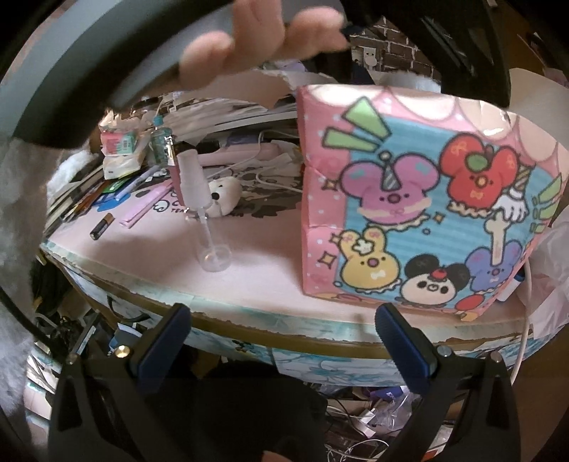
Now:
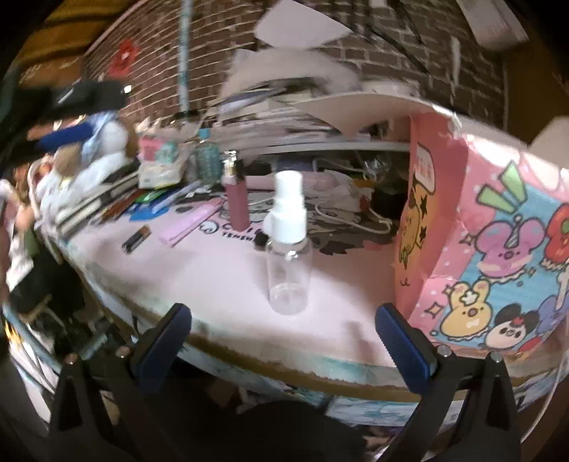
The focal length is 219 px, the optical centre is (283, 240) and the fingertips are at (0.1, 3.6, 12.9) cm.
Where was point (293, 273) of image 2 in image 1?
[214, 236]
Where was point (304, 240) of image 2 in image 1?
[210, 203]
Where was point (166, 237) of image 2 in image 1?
[125, 220]
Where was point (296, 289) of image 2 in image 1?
[219, 250]
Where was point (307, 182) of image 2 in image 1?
[250, 154]
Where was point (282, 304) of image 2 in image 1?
[209, 263]
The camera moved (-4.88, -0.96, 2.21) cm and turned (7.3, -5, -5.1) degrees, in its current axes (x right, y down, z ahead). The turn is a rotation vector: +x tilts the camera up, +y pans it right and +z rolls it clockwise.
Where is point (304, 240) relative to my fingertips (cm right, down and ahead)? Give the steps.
In image 1: (210, 203)
Lens distortion: small
With the camera's turn undone = (210, 203) rotated by (-7.3, 5, 5.1) degrees = (234, 227)
Parallax in x = 234 - 304 = -70 px
Pixels from centre = 234 - 283 = -49 px
Depth = (focal length × move right - pixels from centre × move ahead) / parallax = (219 × (-4.88) - (-49) × 2.21) / (-70) = (-1068.72 - (-108.29)) / (-70) = -960.43 / (-70) = 13.7 cm
Right of the camera = (x - centre x) × depth / focal length = (304 - 283) × 13.7 / 219 = 1.3 cm
Down from the camera = (y - centre y) × depth / focal length = (240 - 240) × 13.7 / 219 = 0.0 cm
Offset = (right, down, depth) - fingertips = (1.3, 0.0, 13.7) - (0.1, 3.6, 12.9) = (1.2, -3.6, 0.8) cm
Between the fingers? no
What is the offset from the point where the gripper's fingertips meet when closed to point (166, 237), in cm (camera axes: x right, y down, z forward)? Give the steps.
In image 1: (125, 220)
Lens distortion: too large to triangulate
Depth ≈ 23.2 cm
Right of the camera ≈ -13.8 cm
Down from the camera ≈ -0.4 cm
Offset = (right, down, depth) - fingertips = (-13.8, -0.4, 23.2) - (0.1, 3.6, 12.9) = (-13.9, -4.0, 10.3) cm
Between the fingers? no
